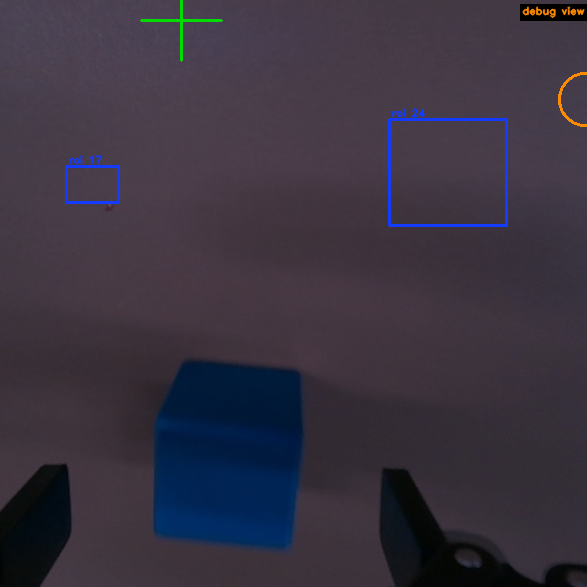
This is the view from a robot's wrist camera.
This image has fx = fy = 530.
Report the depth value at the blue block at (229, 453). 17.6 cm
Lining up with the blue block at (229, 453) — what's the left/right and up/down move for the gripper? left by 0.1 cm, up by 0.3 cm
